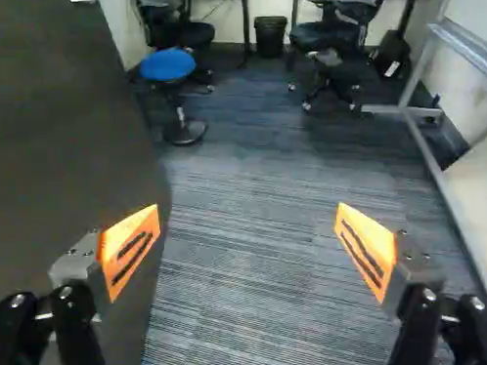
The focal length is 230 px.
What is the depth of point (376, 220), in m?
1.167
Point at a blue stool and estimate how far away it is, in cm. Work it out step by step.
Position in the image: (166, 68)
Opposite edges: (161, 51), (194, 142)
Span in pixels = √((194 - 161)² + (142 - 51)²) = 97 px
Actual span ≈ 59.9 cm
Depth = focal length × actual span / span in pixels = 230 × 59.9 / 97 = 142.0 cm
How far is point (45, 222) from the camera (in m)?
0.454
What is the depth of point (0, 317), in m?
0.091
